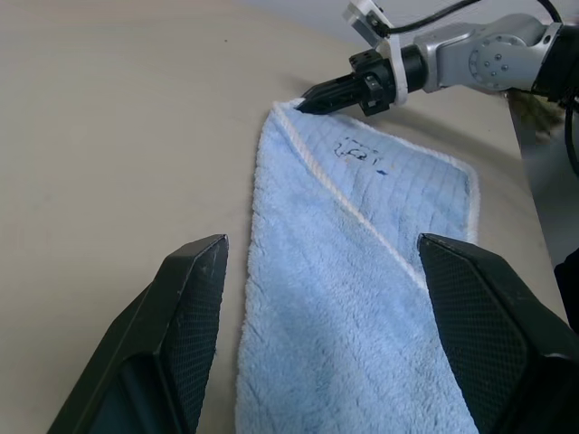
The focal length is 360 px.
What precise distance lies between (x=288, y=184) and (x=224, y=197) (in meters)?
0.046

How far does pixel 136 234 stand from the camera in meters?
0.190

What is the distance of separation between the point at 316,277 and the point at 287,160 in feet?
0.377

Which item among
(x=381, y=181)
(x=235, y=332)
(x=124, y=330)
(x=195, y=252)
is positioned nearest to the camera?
(x=124, y=330)

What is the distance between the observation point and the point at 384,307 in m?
0.188

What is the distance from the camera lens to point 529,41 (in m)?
0.297

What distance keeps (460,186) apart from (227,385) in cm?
26.7

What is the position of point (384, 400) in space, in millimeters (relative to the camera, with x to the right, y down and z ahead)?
(40, 77, 148)

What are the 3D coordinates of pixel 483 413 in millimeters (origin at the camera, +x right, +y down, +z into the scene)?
(39, 39, 71)

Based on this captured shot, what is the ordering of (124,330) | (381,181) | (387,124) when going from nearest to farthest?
(124,330) → (381,181) → (387,124)

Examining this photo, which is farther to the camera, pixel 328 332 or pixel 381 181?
pixel 381 181

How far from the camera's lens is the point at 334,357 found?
0.158 m

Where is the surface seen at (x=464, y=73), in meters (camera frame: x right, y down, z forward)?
(0.167, -0.139, 0.337)

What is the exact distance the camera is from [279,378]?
14.4 cm

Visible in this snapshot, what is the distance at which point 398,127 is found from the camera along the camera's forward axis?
0.396m

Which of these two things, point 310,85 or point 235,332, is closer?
point 235,332

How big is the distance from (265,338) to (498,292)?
10.8cm

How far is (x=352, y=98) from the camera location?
34.9 cm

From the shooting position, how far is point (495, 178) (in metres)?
0.354

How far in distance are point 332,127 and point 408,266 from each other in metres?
0.176

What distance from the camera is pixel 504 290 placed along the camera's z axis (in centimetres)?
6.8

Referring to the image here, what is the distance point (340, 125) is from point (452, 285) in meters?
0.292
